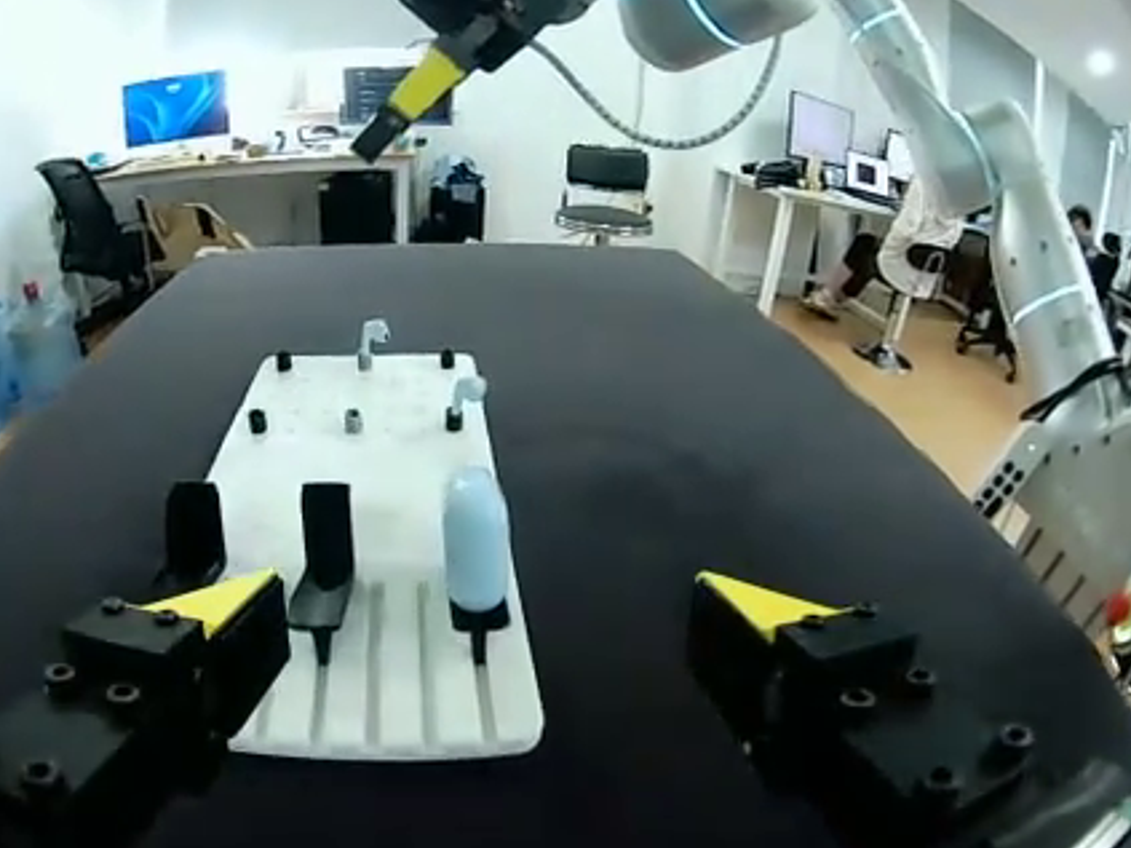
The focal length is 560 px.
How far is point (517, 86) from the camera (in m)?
2.426
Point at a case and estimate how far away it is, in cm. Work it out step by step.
Location: (479, 533)
Endpoints: (444, 567), (508, 563)
Apparent size = sqrt((508 - 444)**2 + (567 - 563)**2) = 64 px
Real size ~ 2.2 cm
Depth = focal length * real size / apparent size = 560 * 2.2 / 64 = 19.2 cm
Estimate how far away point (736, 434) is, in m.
0.352
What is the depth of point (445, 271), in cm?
63.4
